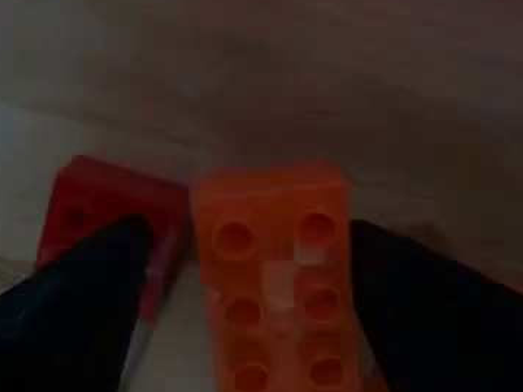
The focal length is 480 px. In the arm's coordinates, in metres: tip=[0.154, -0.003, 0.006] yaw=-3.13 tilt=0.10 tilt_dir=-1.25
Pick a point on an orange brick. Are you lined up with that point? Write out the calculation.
Orange brick: pixel (281, 281)
Going straight down, the gripper lands at: (251, 233)
Gap right in the image ≈ 0.006 m
Gap up in the image ≈ -0.004 m
Image right, in the arm's axes = (cos(yaw), sin(yaw)) = (cos(-3.13), sin(-3.13)) = (-1.000, -0.012)
Image up, in the arm's axes = (-sin(yaw), cos(yaw)) = (0.012, -1.000)
Move = gap right × image right + gap up × image up = 0.006 × (-1.000, -0.012) + (-0.004) × (0.012, -1.000) = (-0.006, 0.004) m
New position = tip + move = (0.154, -0.003) + (-0.006, 0.004) = (0.148, 0.001) m
Length of the move = √((-0.006)² + 0.004²) = 0.007 m
Lined up (within 0.02 m)? 0.007 < 0.02, so yes
